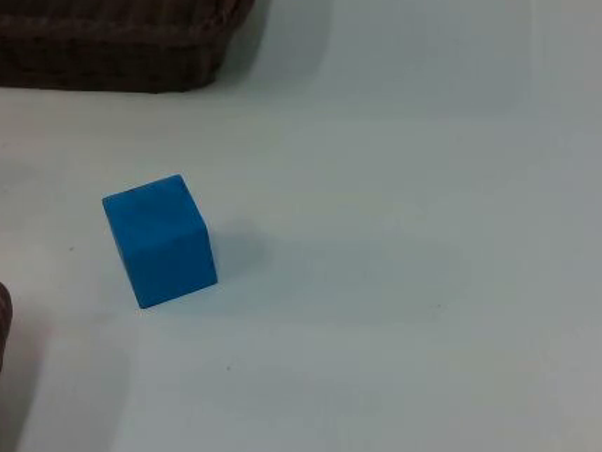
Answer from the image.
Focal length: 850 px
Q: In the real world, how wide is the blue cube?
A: About 4.8 cm
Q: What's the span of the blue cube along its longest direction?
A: About 6.8 cm
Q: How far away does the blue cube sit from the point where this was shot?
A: About 47.7 cm
